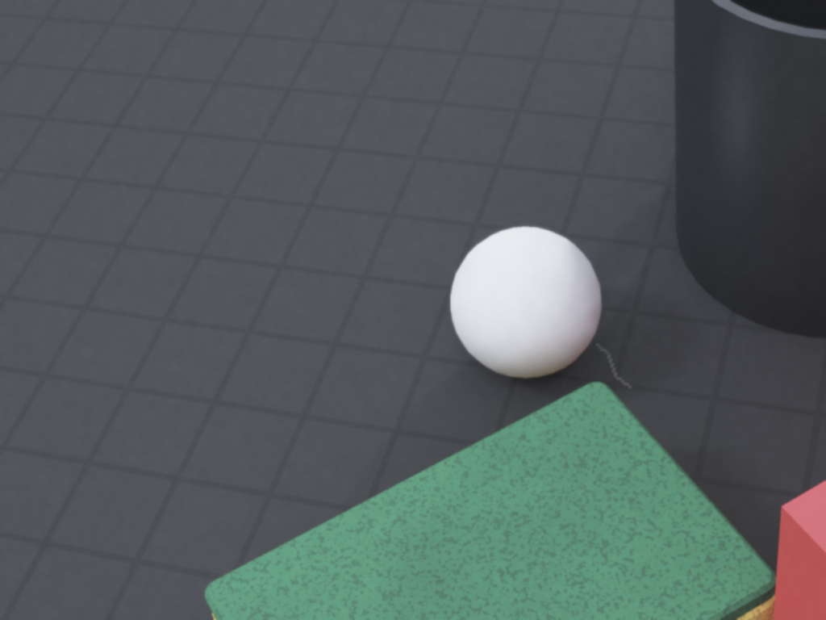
From where the picture was taken, the ball near (x=526, y=302) is about 39 cm away.
The distance between the lens and the spot at (x=94, y=507) is 41 cm.
The photo places the spot at (x=738, y=69) at a depth of 36 cm.
The range from the camera to the spot at (x=419, y=364) is 42 cm.
The spot at (x=22, y=139) sits 52 cm from the camera.
